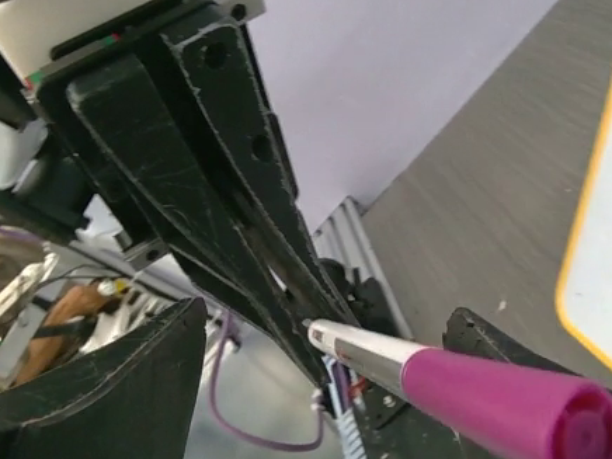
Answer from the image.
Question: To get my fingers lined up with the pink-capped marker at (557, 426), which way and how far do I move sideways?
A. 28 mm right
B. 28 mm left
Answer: A.

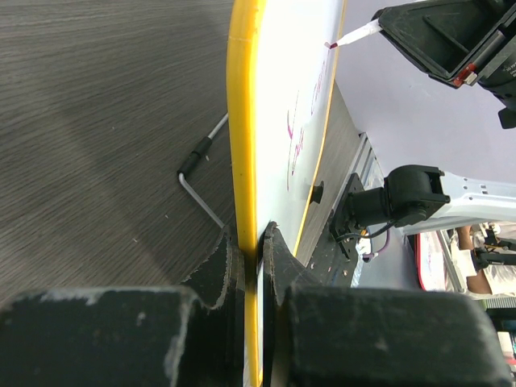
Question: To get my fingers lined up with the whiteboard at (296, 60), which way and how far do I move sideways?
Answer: 20 mm right.

